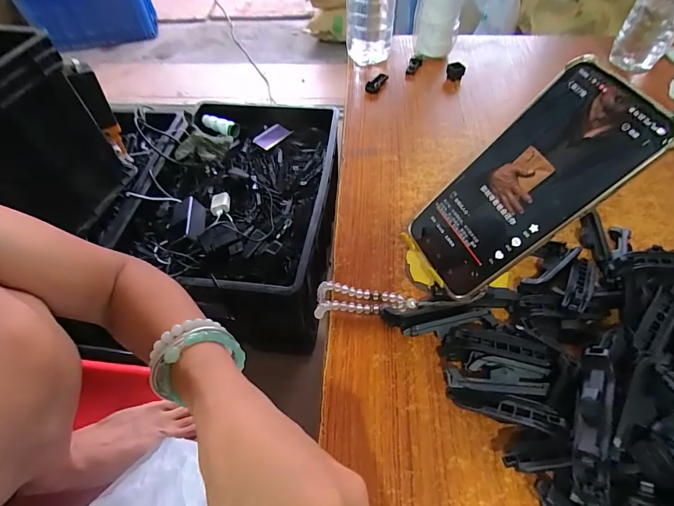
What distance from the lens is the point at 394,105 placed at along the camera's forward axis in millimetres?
510

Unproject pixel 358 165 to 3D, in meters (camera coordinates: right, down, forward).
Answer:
(0.025, -0.103, 0.426)

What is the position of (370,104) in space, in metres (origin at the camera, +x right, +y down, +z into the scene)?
(0.047, -0.211, 0.512)

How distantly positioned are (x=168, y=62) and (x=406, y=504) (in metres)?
2.137

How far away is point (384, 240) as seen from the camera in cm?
35.8

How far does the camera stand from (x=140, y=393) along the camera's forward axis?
461 mm

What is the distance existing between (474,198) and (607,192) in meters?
0.082

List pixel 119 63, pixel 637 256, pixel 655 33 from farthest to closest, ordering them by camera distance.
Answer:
1. pixel 119 63
2. pixel 655 33
3. pixel 637 256

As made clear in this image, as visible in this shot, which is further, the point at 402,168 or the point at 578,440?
the point at 402,168

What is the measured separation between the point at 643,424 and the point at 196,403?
0.268 metres

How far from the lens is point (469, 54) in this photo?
0.572m

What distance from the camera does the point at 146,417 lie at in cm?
43.3

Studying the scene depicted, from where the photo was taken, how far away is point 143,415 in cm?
43.7

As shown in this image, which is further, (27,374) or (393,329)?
(393,329)

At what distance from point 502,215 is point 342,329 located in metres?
0.153

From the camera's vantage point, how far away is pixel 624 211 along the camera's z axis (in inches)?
14.78

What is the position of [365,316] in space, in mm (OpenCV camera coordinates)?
(25, 55, 312)

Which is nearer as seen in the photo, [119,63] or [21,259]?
[21,259]

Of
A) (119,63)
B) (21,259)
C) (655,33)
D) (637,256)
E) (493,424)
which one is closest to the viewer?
(21,259)

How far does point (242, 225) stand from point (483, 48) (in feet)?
1.907

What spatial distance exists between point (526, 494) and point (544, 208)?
0.611 ft

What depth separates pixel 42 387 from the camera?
19.5cm

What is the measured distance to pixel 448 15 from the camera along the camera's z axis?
20.35 inches
